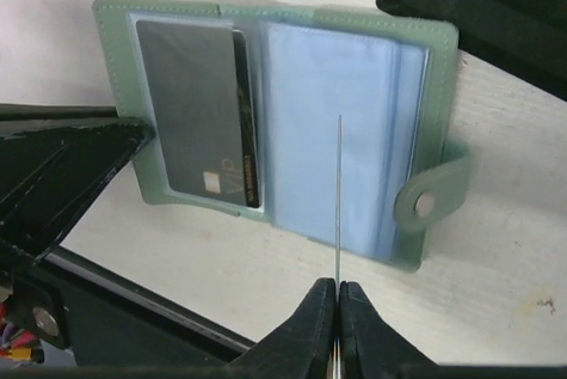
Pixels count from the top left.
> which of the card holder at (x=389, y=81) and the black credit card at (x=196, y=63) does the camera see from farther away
the black credit card
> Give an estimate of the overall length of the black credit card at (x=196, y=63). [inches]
3.4 inches
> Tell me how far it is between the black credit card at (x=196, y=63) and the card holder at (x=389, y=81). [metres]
0.088 metres
